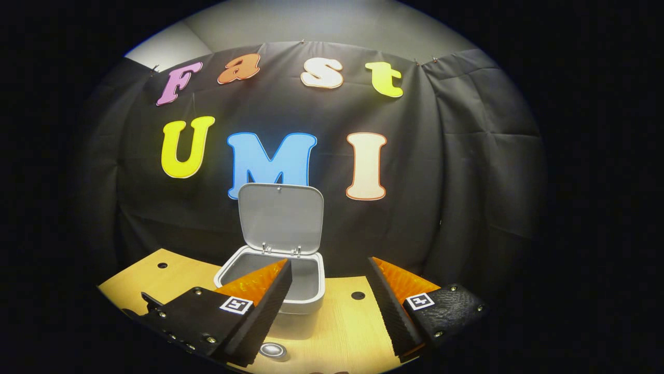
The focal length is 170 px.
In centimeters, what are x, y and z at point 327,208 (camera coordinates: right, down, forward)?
(-0.1, 7.2, 62.8)

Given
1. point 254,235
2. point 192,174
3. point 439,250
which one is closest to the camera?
point 254,235

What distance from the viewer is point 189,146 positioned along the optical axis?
48.7cm

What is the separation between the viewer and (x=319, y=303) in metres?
0.22

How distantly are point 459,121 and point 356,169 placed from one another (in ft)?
1.95

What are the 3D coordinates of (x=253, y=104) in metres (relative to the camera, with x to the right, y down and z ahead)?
(-0.292, -0.387, 0.527)

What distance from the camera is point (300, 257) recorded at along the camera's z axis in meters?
0.37

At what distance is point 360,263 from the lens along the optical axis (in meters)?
0.68

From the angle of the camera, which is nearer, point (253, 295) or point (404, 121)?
point (253, 295)

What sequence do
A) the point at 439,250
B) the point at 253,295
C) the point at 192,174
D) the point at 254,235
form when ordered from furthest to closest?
1. the point at 439,250
2. the point at 192,174
3. the point at 254,235
4. the point at 253,295

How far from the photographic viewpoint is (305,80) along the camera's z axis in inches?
21.42

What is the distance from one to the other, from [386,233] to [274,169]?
55.1 cm

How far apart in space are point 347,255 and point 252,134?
0.67m

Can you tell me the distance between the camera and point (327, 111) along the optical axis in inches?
22.76

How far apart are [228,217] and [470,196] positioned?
3.289 feet

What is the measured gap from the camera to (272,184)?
1.088 ft

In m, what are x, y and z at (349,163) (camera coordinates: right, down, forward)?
(0.085, -0.119, 0.617)

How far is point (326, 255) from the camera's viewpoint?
65.2cm

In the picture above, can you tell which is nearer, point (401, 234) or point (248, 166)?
point (248, 166)

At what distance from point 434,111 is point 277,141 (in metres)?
0.79

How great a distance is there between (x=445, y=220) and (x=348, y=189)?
485 mm

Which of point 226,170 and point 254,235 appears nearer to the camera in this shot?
point 254,235

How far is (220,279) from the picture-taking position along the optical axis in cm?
20.7
